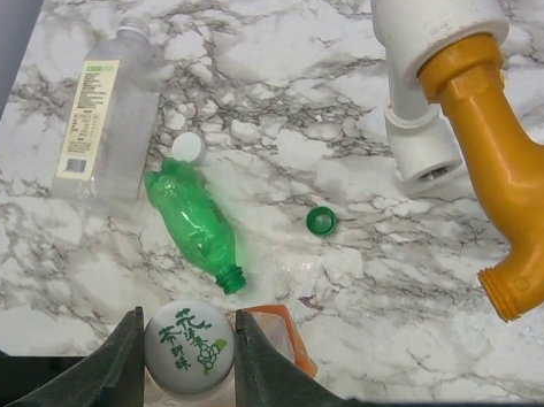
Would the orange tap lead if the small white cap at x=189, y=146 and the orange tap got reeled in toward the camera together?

yes

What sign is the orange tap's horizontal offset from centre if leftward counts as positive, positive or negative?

negative

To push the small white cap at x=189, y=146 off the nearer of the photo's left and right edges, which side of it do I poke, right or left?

right

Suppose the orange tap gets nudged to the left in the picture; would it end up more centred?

yes

